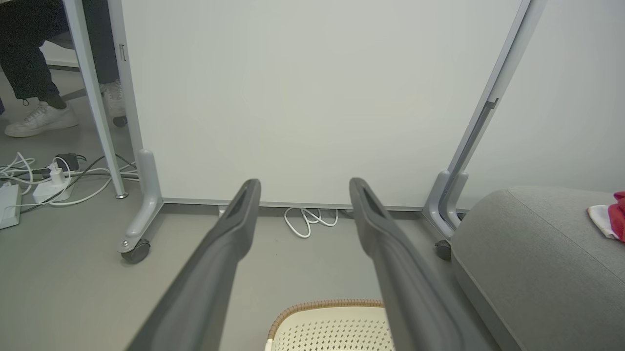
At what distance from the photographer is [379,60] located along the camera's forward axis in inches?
24.43

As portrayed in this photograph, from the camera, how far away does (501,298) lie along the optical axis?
1.622 feet

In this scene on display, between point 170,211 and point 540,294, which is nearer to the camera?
point 540,294

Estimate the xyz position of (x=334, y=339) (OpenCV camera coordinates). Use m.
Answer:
(0.044, 0.349, 0.475)

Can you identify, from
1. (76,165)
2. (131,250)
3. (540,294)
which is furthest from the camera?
(76,165)

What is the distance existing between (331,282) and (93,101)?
2.895 feet

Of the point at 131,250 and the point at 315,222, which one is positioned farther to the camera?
the point at 315,222

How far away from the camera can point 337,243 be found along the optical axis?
0.787 meters

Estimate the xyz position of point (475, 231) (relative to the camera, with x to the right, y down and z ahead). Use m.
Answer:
(0.411, 0.162, 0.590)

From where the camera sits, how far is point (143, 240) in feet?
2.077

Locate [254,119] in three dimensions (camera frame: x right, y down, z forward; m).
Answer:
(-0.161, -0.133, 0.657)

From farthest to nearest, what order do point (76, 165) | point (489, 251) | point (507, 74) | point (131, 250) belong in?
point (76, 165) > point (507, 74) > point (131, 250) > point (489, 251)

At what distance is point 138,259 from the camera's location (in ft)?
2.027

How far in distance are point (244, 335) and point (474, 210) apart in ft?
2.086

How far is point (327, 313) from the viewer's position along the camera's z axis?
1.447 feet

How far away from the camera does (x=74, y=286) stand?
0.537 meters

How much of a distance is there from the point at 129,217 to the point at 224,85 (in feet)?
1.794

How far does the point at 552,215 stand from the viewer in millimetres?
462

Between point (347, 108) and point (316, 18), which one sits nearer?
point (316, 18)

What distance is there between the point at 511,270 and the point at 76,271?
40.14 inches

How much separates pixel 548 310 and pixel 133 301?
0.852 meters

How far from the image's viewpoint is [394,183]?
0.827 metres

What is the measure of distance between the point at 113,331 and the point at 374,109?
2.678 ft
